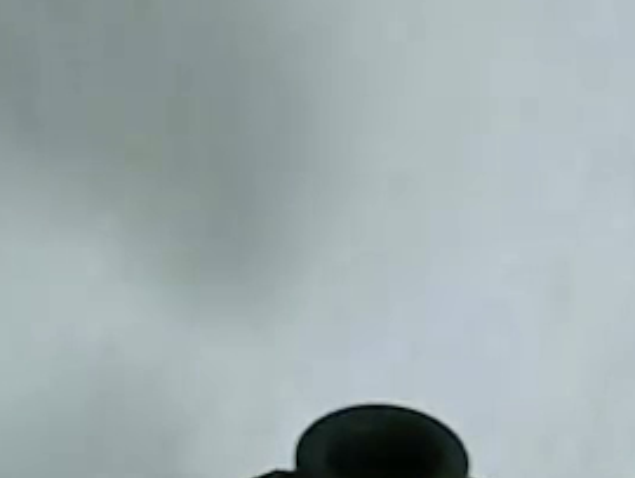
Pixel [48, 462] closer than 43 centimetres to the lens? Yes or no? yes
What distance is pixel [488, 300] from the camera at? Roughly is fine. Pixel [488, 300] sits about 17 centimetres away.
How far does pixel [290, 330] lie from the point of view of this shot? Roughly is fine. I'd estimate 17 centimetres.
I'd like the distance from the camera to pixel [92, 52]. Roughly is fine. Roughly 16 centimetres.
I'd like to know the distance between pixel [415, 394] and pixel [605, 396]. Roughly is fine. 3 centimetres or so.
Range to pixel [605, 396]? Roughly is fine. Its depth is about 17 centimetres.
